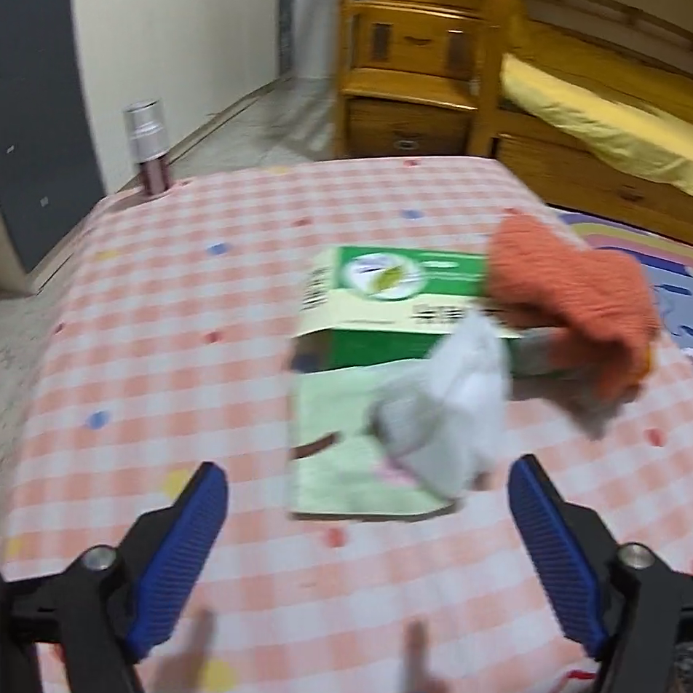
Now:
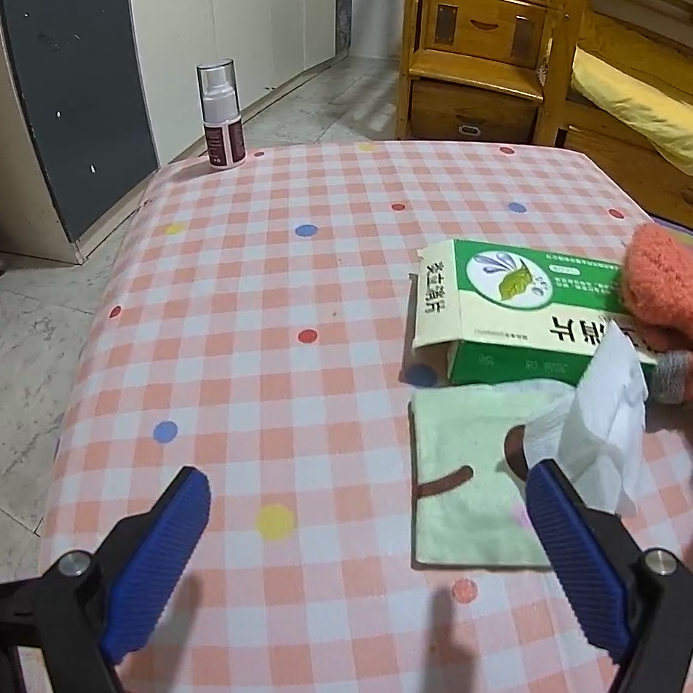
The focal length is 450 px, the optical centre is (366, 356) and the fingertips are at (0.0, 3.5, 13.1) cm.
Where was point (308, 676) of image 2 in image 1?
[203, 610]
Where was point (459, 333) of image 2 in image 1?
[330, 323]
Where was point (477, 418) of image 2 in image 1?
[346, 393]
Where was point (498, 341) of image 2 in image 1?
[364, 328]
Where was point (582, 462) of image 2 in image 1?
[430, 422]
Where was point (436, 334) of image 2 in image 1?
[310, 326]
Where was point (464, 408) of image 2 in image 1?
[335, 386]
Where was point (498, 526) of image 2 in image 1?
[363, 481]
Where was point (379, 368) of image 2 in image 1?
[271, 359]
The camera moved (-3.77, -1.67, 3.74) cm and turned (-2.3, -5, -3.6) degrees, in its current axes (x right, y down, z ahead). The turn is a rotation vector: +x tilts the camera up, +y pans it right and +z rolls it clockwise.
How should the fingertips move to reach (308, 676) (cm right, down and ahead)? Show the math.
Same point in image 1: (203, 610)
Lens distortion: too large to triangulate
Depth by eye ≈ 12.4 cm
Right of the camera ≈ -2.0 cm
Down from the camera ≈ 10.9 cm
Offset = (right, down, depth) − fingertips = (-2.0, 10.9, 12.4) − (0.0, 3.5, 13.1) = (-2.0, 7.4, -0.7) cm
Would closing now pinch that exact spot? no
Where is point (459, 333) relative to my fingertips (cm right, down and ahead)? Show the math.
Same point in image 1: (330, 323)
Lens distortion: small
With the camera's turn undone = (330, 323) rotated by (2.3, 5, 3.6) degrees = (372, 304)
Parallax in x = 372 − 459 = -87 px
Pixels from centre = 372 − 366 = 6 px
Depth = (focal length × move right − pixels from centre × move ahead) / parallax = (450 × (-3.77) − 6 × 3.74) / (-87) = (-1696.5 − 22.44) / (-87) = -1718.94 / (-87) = 19.8 cm
Right of the camera = (x − centre x) × depth / focal length = (459 − 366) × 19.8 / 450 = 4.1 cm
Down from the camera = (y − centre y) × depth / focal length = (333 − 356) × 19.8 / 450 = -1.0 cm
Offset = (right, down, depth) − fingertips = (4.1, -1.0, 19.8) − (0.0, 3.5, 13.1) = (4.1, -4.5, 6.7) cm
Would closing now pinch that exact spot? no
